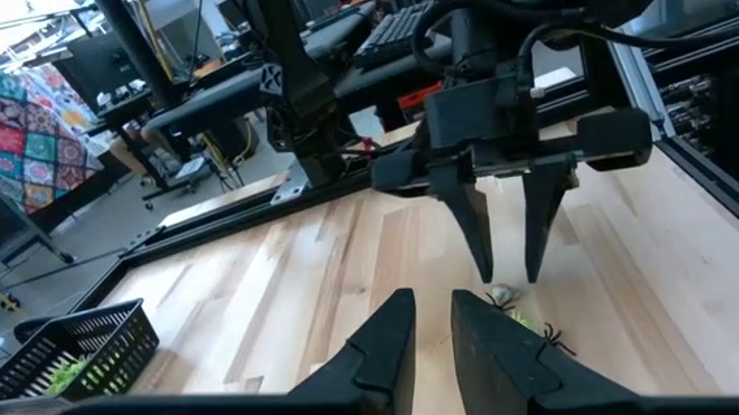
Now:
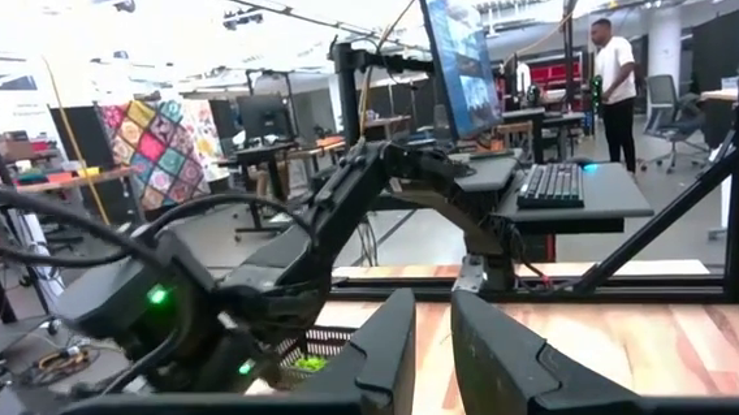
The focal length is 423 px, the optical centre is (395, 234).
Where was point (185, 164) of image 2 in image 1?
[59, 145]
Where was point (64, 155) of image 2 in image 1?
out of view
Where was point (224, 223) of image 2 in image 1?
[131, 195]
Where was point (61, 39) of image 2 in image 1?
out of view
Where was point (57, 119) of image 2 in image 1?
out of view
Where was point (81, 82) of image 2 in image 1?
out of view
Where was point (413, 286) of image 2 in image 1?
[235, 213]
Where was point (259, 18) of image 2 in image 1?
out of view
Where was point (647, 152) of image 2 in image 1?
out of view
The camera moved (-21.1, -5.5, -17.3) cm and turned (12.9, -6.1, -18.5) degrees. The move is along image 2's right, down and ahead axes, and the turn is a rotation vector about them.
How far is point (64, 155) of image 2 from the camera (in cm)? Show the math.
Match in image 1: out of view, so can't triangulate
Depth ≈ 428.4 cm
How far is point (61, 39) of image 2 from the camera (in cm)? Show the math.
Match in image 1: out of view, so can't triangulate
Depth ≈ 474.4 cm
